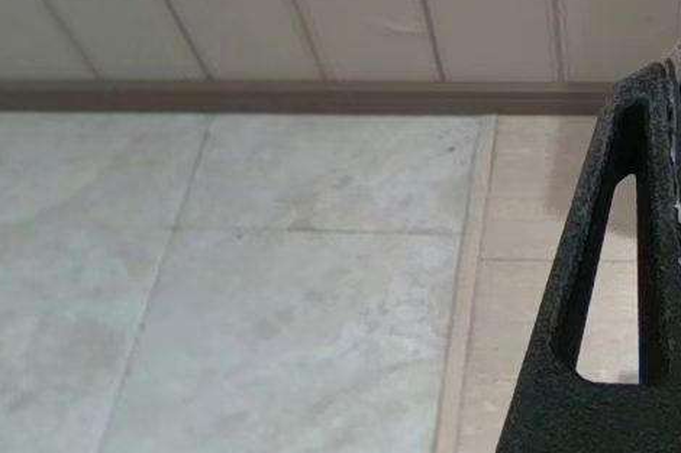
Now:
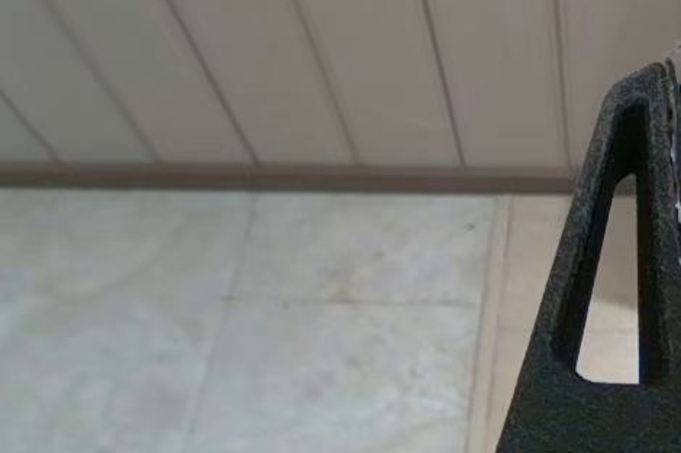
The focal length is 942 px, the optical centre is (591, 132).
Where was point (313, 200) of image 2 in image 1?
[274, 121]
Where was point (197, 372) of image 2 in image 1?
[136, 308]
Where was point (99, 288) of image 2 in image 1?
[29, 217]
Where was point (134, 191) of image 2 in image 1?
[73, 113]
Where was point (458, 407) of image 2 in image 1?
[434, 345]
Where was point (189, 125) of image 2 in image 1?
[130, 29]
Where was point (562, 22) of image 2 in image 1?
out of view
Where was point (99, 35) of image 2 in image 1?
out of view
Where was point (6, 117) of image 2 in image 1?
out of view
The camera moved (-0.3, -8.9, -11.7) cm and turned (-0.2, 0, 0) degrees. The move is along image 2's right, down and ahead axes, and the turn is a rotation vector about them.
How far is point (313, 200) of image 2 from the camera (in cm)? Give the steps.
In image 1: (274, 121)
Lens distortion: small
With the camera's turn undone = (274, 121) rotated by (0.2, 0, 0) degrees = (274, 118)
Shift in y = 118 - 200 = -82 px
Pixels from centre = 118 - 132 = -14 px
Depth = (focal length · move down - pixels from centre · move ahead) / shift = (942 · (-8.9) - (-14) · (-11.7)) / (-82) = (-8383.8 - 163.8) / (-82) = -8547.6 / (-82) = 104.2 cm
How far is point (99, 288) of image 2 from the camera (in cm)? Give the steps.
In image 1: (29, 217)
Lens distortion: small
With the camera's turn undone = (29, 217) rotated by (0.2, 0, 0) degrees = (29, 214)
Shift in y = 214 - 288 = -74 px
Pixels from centre = 214 - 132 = 82 px
Depth = (focal length · move down - pixels from centre · move ahead) / shift = (942 · (-8.9) - 82 · (-11.7)) / (-74) = (-8383.8 - (-959.4)) / (-74) = -7424.4 / (-74) = 100.3 cm
